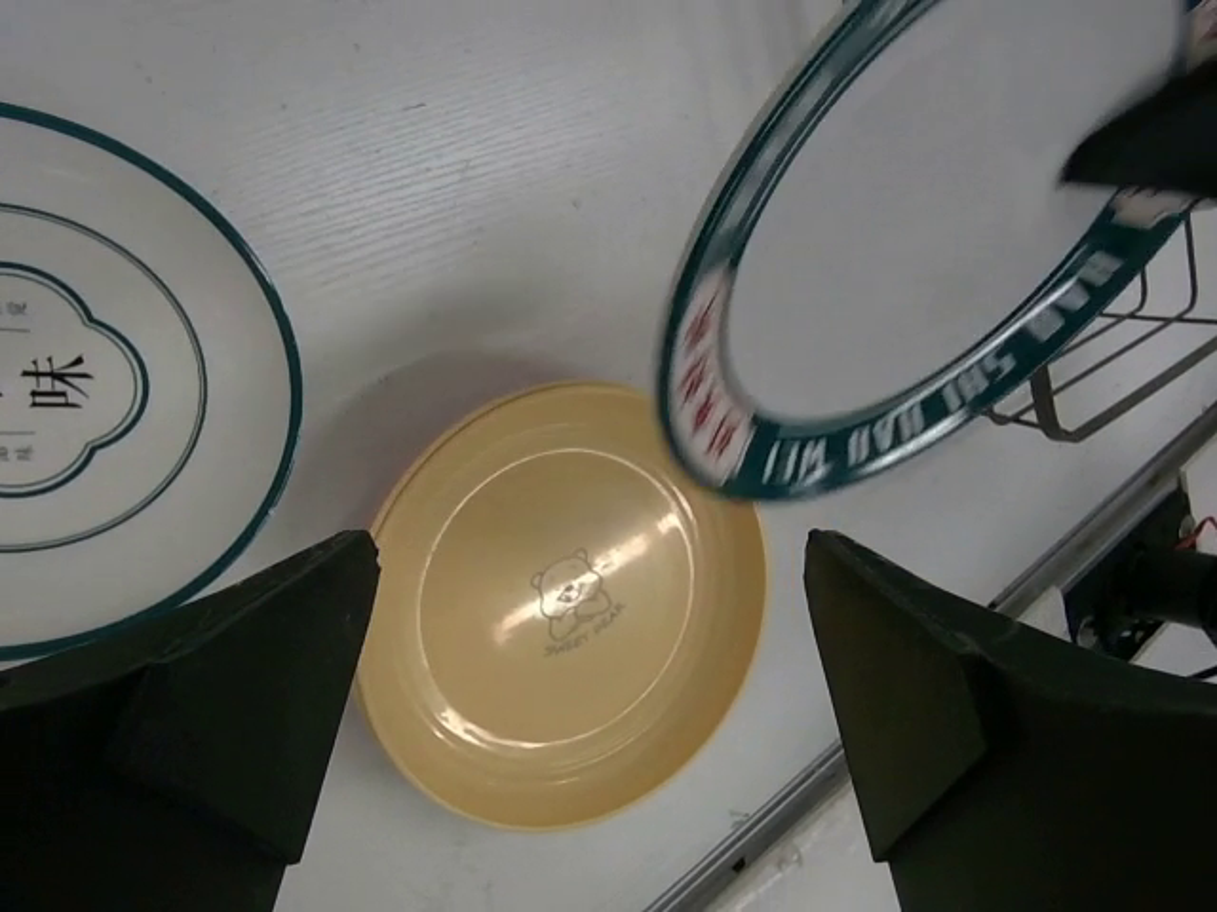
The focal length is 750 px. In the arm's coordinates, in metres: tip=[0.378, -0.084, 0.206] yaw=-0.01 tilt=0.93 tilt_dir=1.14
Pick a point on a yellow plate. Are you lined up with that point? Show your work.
Yellow plate: pixel (567, 616)
Spot straight below the gripper: (402, 486)
Offset right in the image ≈ 0.080 m
Offset up in the image ≈ -0.066 m
Image right, in the arm's axes = (cos(yaw), sin(yaw)) = (cos(-0.01), sin(-0.01)) = (1.000, -0.010)
Image up, in the arm's axes = (-sin(yaw), cos(yaw)) = (0.010, 1.000)
Move = offset right * image right + offset up * image up = 0.080 * (1.000, -0.010) + (-0.066) * (0.010, 1.000) = (0.079, -0.067) m
New position = tip + move = (0.378, -0.084) + (0.079, -0.067) = (0.457, -0.151) m
Length of the move = sqrt(0.079^2 + (-0.067)^2) = 0.104 m
Lined up (within 0.02 m)? 0.104 >= 0.02, so no
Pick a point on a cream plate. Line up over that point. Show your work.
Cream plate: pixel (149, 369)
Spot straight below the gripper: (402, 486)
Offset right in the image ≈ -0.083 m
Offset up in the image ≈ 0.045 m
Image right, in the arm's axes = (cos(yaw), sin(yaw)) = (cos(-0.01), sin(-0.01)) = (1.000, -0.010)
Image up, in the arm's axes = (-sin(yaw), cos(yaw)) = (0.010, 1.000)
Move = offset right * image right + offset up * image up = -0.083 * (1.000, -0.010) + 0.045 * (0.010, 1.000) = (-0.083, 0.046) m
New position = tip + move = (0.378, -0.084) + (-0.083, 0.046) = (0.295, -0.038) m
Length of the move = sqrt((-0.083)^2 + 0.046^2) = 0.095 m
Lined up to begin with (within 0.02 m)? 0.095 >= 0.02, so no
